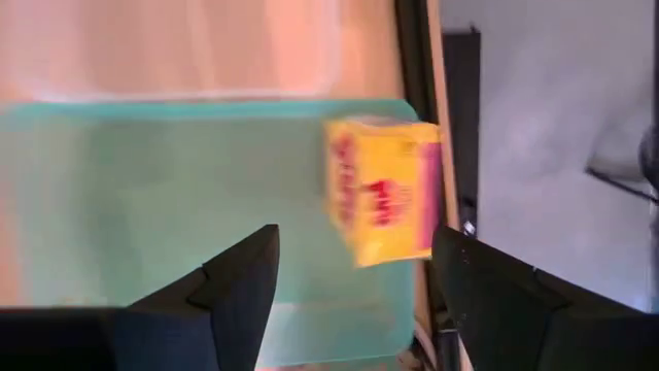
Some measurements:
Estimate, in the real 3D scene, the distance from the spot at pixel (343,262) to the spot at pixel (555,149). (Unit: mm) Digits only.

1237

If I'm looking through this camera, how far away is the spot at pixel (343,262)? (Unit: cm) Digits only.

29.9

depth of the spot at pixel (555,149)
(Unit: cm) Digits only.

121.0

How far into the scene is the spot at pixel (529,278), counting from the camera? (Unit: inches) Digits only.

2.7

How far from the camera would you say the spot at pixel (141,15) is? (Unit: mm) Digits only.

247

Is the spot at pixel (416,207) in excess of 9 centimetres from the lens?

yes

